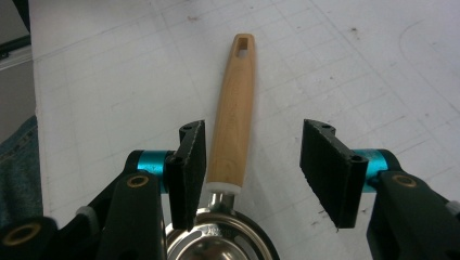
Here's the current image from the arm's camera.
Query: What width must the gripper clear to close on the handle (mm)? Digits only.
Result: 22
Query: Give me the depth of the handle. Use mm. Digits only.
Result: 148
